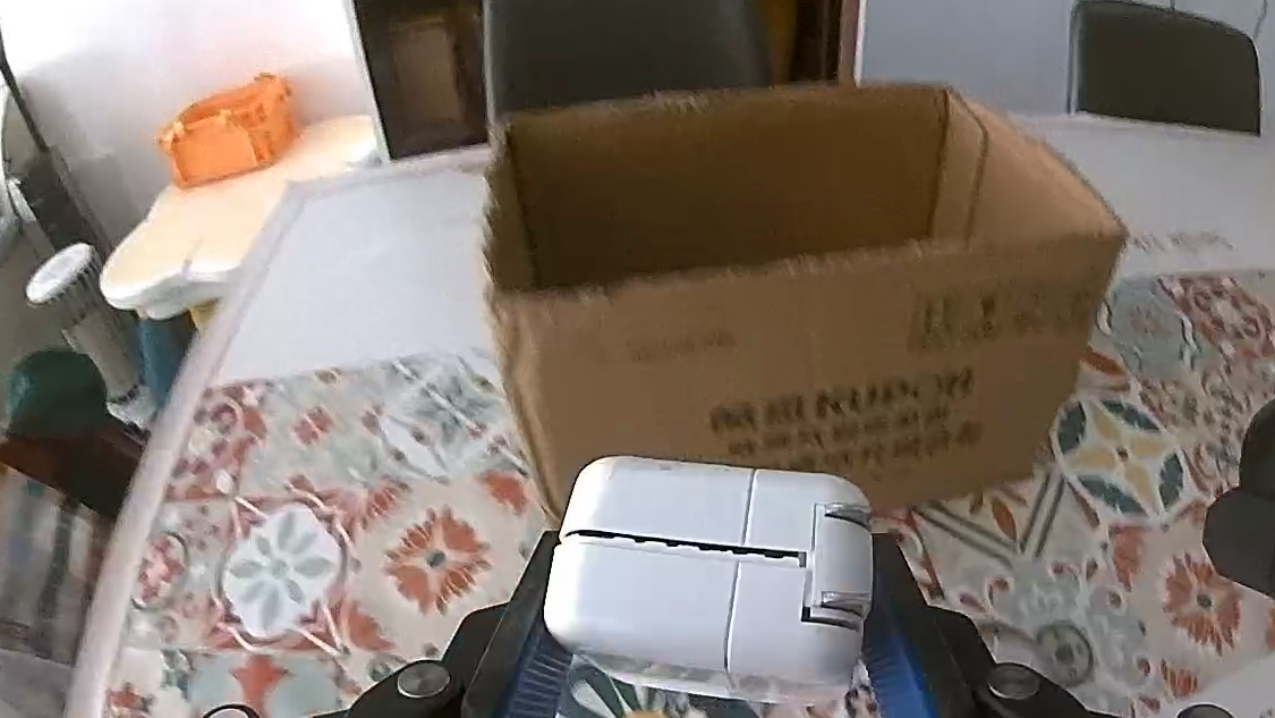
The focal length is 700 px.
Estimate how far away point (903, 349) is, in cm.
23.6
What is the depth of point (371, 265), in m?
0.483
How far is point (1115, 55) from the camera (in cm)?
66.7
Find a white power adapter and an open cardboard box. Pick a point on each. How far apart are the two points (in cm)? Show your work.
White power adapter: at (707, 582), depth ~ 8.6 cm
Open cardboard box: at (791, 327), depth ~ 21.8 cm
Difference in the image plane ~ 4.8 cm
Depth difference = 21.8 - 8.6 = 13.2 cm
Distance = sqrt(difference in the image plane**2 + depth difference**2) = sqrt(4.8**2 + 13.2**2) = 14.0 cm
